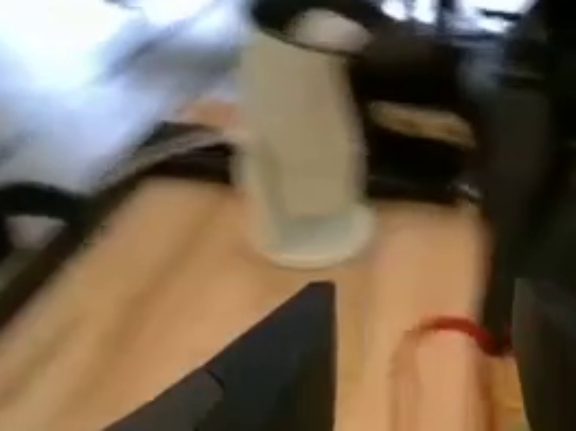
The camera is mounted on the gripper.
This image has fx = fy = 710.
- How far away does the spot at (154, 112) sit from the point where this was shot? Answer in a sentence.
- The image puts the spot at (154, 112) at a depth of 119.7 in.
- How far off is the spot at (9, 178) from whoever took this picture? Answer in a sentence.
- Looking through the camera, the spot at (9, 178) is about 101.8 in away.
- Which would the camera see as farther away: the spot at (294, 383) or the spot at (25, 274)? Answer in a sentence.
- Of the spot at (294, 383) and the spot at (25, 274), the one sitting further away is the spot at (25, 274).
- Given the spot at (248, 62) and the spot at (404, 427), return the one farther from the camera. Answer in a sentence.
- Measured from the camera, the farther of the spot at (248, 62) and the spot at (404, 427) is the spot at (248, 62).
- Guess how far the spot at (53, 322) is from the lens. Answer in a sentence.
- The range from the camera to the spot at (53, 322) is 20.7 in.
